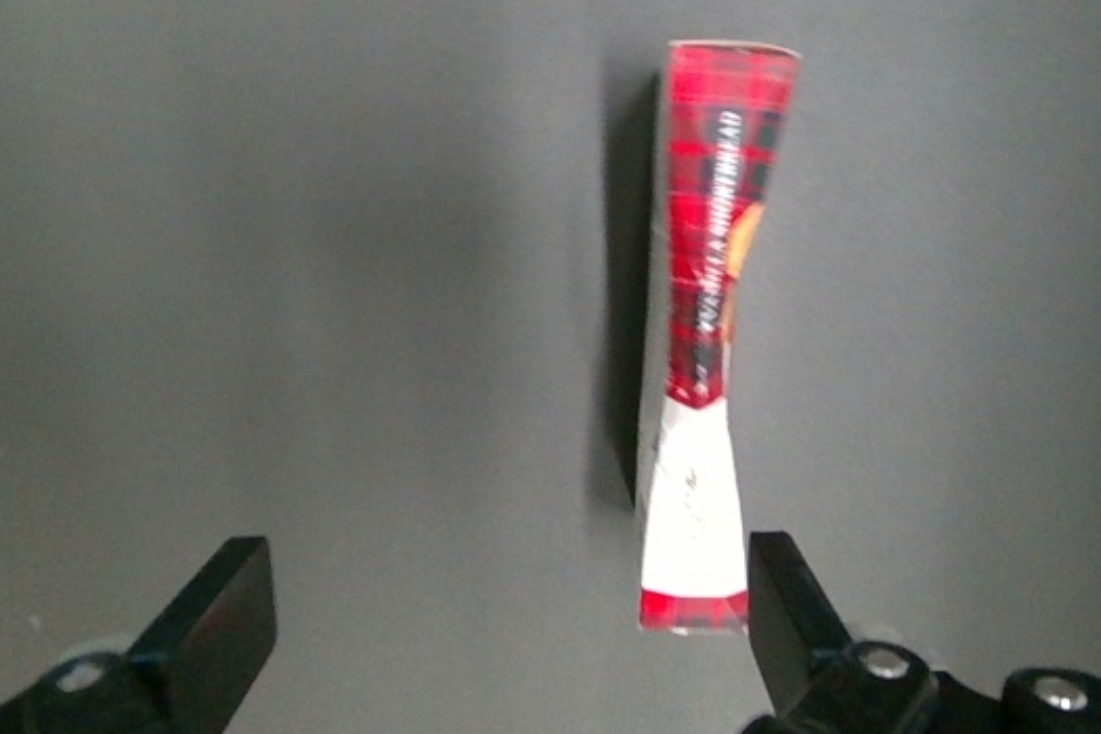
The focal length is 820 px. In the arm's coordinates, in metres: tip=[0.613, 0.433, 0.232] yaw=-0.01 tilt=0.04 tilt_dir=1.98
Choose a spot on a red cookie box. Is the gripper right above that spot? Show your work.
Red cookie box: pixel (701, 338)
Spot straight below the gripper: (544, 329)
Error right in the image ~ 0.059 m
Error up in the image ~ 0.017 m
Image right, in the arm's axes = (cos(yaw), sin(yaw)) = (cos(-0.01), sin(-0.01)) = (1.000, -0.010)
Image up, in the arm's axes = (-sin(yaw), cos(yaw)) = (0.010, 1.000)
Move = error right * image right + error up * image up = 0.059 * (1.000, -0.010) + 0.017 * (0.010, 1.000) = (0.059, 0.016) m
Target = tip + move = (0.613, 0.433) + (0.059, 0.016) = (0.672, 0.449) m
Distance to move = sqrt(0.059**2 + 0.016**2) = 0.061 m
Lined up (within 0.02 m)? 0.061 >= 0.02, so no
